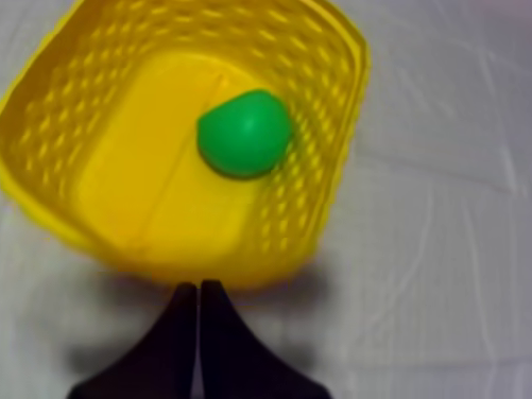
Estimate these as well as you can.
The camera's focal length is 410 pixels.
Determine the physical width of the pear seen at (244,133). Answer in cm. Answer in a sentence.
Side to side, the width of the pear seen at (244,133) is about 6.6 centimetres.
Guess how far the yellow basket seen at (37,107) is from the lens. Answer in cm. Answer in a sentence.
Relative to the camera, the yellow basket seen at (37,107) sits at a depth of 23.1 centimetres.
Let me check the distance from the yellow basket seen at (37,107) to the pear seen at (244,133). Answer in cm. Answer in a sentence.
The straight-line distance between the yellow basket seen at (37,107) and the pear seen at (244,133) is 13.2 centimetres.
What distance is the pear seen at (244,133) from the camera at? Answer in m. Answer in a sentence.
From where the picture was taken, the pear seen at (244,133) is about 0.262 metres away.
